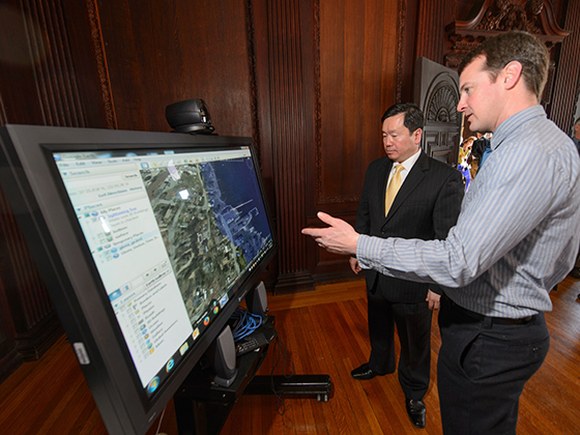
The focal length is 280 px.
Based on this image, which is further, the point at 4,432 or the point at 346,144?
the point at 346,144

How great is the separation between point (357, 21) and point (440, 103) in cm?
117

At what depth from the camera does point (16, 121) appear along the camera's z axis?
81.4 inches

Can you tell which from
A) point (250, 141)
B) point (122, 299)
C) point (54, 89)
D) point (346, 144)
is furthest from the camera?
point (346, 144)

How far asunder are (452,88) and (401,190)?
2.12m

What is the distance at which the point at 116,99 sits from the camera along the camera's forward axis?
254 cm

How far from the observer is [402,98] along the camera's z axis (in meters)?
3.04

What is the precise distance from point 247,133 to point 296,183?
72 cm

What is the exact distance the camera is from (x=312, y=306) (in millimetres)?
2739

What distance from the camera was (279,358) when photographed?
6.68 feet

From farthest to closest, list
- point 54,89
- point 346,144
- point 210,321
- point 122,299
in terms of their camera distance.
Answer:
point 346,144 > point 54,89 > point 210,321 > point 122,299

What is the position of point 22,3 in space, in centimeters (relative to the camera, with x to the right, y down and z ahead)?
(-196, -157, 204)

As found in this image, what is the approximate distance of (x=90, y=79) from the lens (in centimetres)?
247

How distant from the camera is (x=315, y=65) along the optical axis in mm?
2763

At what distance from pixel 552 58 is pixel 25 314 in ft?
20.5

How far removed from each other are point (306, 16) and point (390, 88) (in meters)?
1.13

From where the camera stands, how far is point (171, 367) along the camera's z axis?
65 cm

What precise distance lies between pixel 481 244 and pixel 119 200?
896mm

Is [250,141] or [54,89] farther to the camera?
[54,89]

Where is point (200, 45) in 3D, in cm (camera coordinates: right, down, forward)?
(-83, -160, 256)

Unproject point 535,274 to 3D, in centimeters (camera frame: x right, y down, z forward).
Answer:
(78, 18, 87)

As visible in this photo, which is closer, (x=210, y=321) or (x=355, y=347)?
(x=210, y=321)

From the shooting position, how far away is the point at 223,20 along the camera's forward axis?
2554mm
